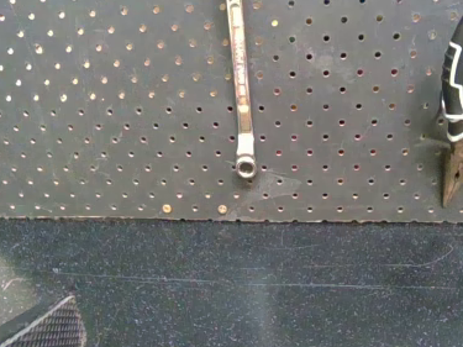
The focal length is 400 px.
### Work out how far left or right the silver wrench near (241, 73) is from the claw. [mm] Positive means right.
-34

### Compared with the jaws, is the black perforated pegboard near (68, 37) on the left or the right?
left

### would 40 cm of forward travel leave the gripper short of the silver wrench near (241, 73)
no

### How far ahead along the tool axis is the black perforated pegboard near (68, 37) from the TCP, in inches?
10.0

